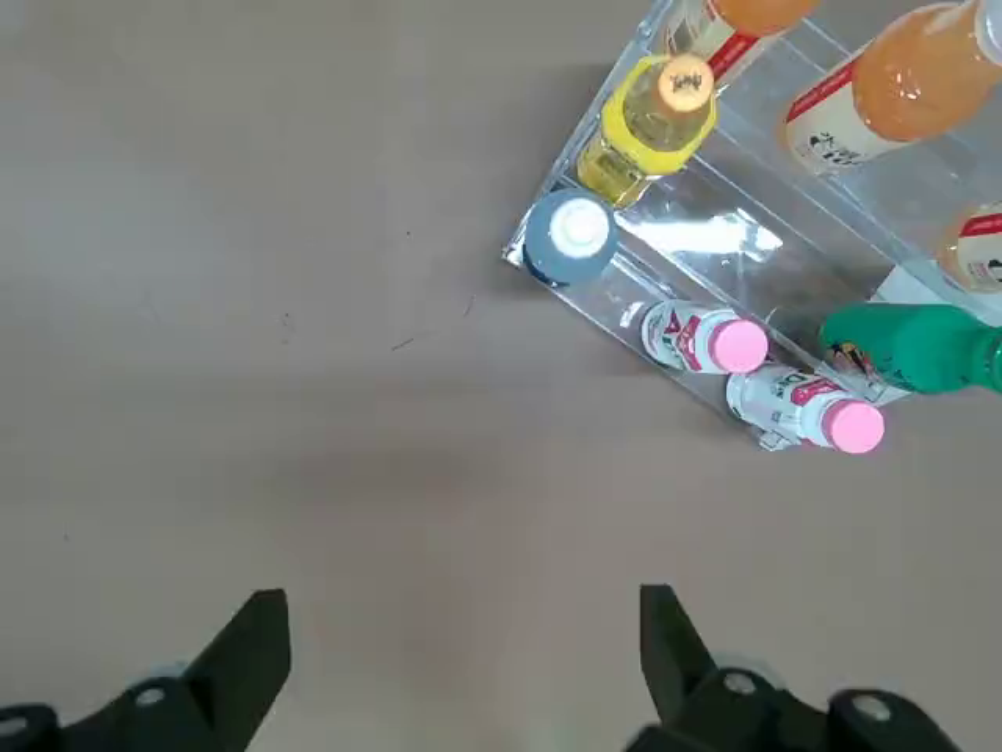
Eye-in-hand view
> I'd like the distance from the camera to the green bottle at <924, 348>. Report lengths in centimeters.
Its depth is about 41.2 cm.
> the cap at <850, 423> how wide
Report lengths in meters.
0.043 m
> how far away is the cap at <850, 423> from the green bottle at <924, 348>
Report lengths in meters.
Just about 0.071 m.
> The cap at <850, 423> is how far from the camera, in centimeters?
About 44.6 cm from the camera.
